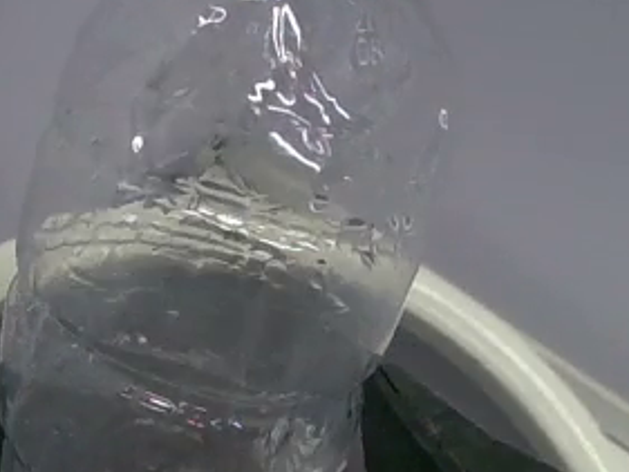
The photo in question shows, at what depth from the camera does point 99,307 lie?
0.130 m

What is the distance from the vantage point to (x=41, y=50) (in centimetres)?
41.0

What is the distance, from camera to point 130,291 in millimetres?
130

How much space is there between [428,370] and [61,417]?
189mm

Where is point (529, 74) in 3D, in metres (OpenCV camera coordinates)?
(0.124, -0.093, 0.532)

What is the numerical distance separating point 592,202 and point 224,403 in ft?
1.543

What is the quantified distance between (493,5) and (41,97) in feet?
0.850

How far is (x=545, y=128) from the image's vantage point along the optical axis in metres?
0.549

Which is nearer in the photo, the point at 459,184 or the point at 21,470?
the point at 21,470

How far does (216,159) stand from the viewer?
13.4 cm

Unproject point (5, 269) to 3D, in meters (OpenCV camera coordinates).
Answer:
(-0.092, 0.010, 0.253)

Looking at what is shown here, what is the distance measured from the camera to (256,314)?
13.2 cm

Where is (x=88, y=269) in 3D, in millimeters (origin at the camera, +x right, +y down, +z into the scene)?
(-34, 5, 130)

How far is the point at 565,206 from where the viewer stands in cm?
57.5

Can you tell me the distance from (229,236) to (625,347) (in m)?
0.544

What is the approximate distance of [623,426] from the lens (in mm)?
643

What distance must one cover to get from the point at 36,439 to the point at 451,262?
1.764 ft

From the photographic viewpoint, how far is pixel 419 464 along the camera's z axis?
11.3 centimetres
